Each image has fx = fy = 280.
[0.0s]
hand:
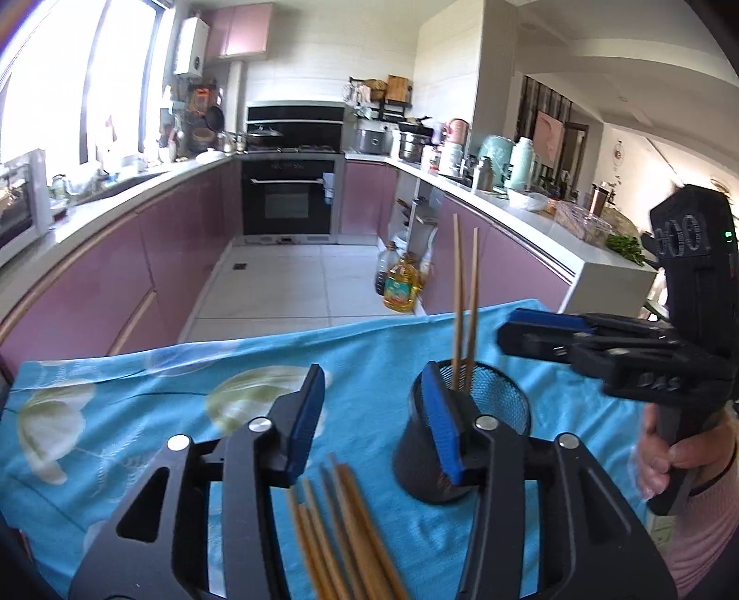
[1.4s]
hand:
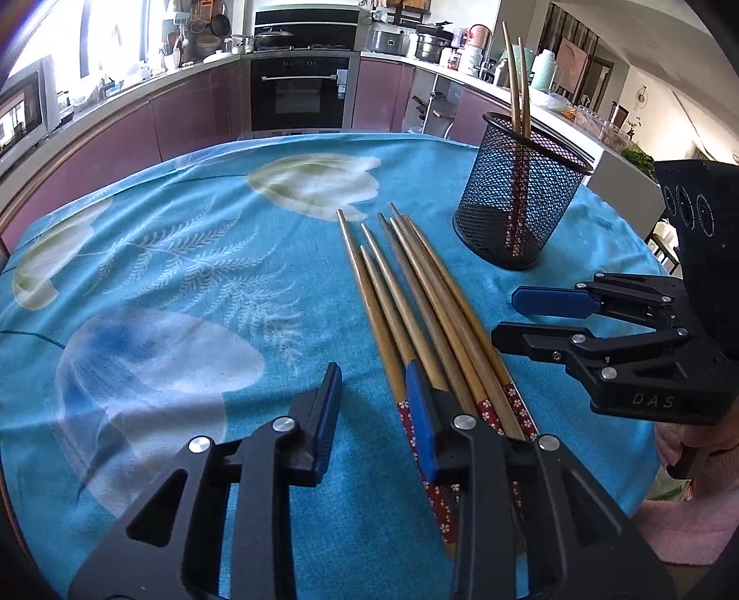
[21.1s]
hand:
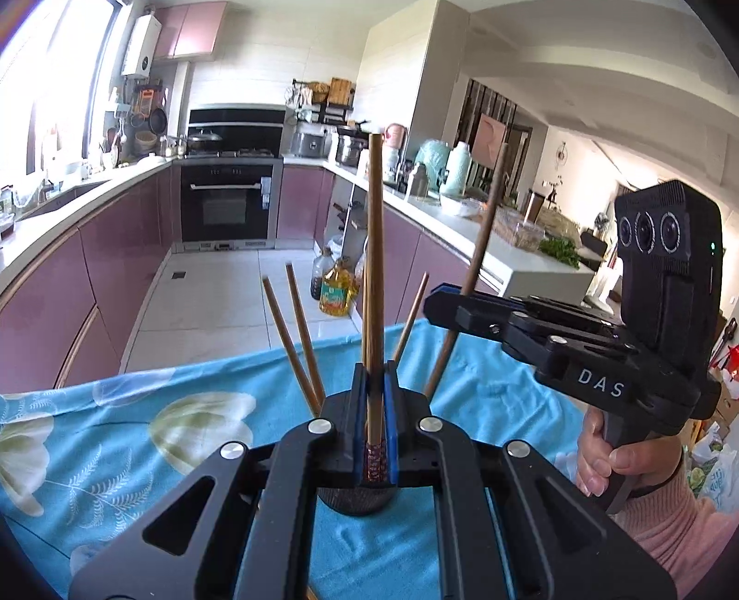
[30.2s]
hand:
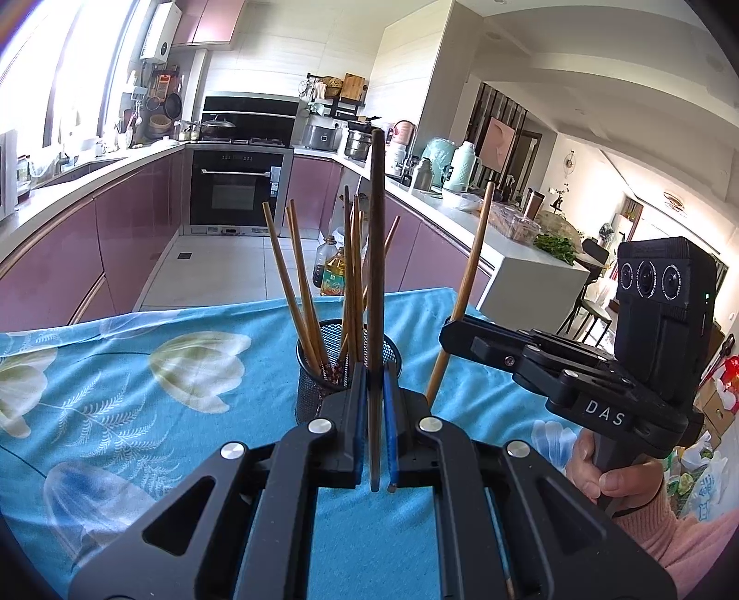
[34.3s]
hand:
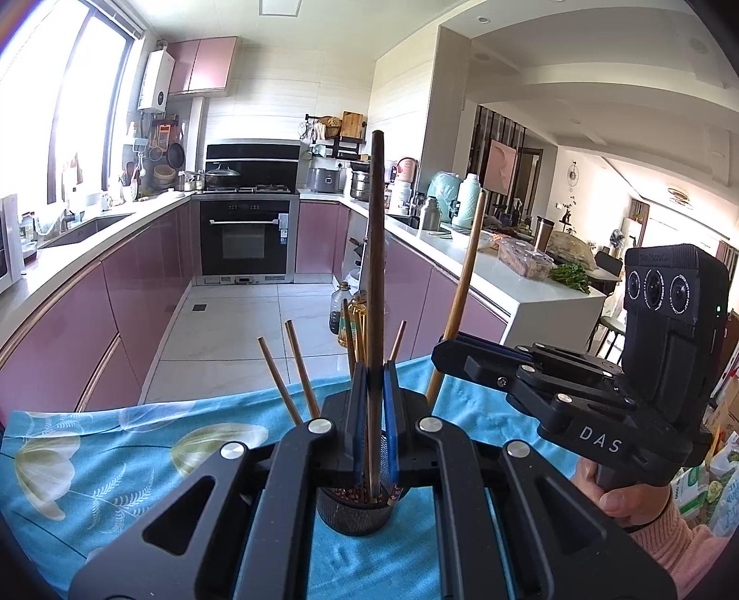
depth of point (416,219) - 1.35 m
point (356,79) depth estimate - 2.26 m
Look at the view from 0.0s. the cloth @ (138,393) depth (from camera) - 0.22 m
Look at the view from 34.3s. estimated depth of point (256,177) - 2.25 m
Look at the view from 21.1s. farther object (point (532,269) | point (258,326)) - point (258,326)
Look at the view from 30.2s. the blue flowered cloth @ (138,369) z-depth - 0.24 m
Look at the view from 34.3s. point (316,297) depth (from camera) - 2.30 m
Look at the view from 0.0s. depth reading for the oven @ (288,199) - 2.13 m
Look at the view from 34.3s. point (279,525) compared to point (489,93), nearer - point (279,525)
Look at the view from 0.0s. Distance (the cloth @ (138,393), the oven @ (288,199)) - 2.15 m
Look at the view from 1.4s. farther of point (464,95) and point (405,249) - point (464,95)
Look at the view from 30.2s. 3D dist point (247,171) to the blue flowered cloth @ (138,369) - 2.15 m
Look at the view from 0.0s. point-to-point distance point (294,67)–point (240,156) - 1.09 m
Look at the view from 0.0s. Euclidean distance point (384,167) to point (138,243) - 1.89 m
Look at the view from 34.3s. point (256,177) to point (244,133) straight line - 0.51 m
